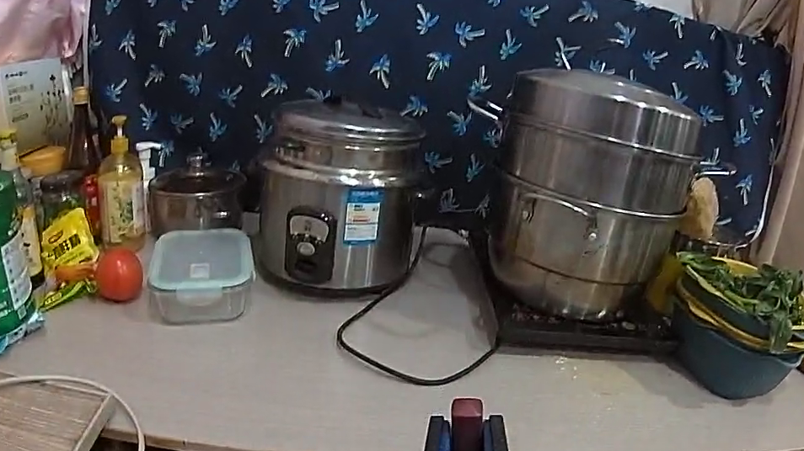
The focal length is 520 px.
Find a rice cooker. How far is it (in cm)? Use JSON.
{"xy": [339, 204], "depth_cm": 66.3}
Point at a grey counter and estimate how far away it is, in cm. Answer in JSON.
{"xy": [313, 372], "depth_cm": 58.0}
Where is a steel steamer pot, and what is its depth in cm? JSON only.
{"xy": [592, 188], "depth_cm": 61.8}
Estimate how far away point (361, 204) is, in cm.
67.6
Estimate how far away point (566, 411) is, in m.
0.596
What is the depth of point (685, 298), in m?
0.696
